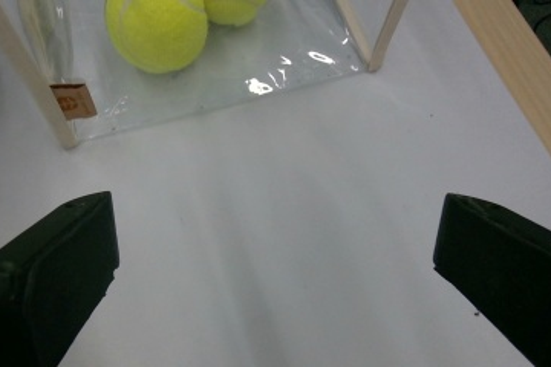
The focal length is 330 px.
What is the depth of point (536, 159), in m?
0.272
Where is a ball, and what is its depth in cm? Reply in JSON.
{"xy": [156, 29], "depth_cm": 20.0}
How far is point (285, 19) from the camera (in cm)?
28.4
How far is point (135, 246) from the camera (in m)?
0.210
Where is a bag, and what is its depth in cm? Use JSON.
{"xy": [268, 61], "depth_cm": 26.8}
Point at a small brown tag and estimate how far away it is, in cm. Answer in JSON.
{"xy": [72, 100], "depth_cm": 18.5}
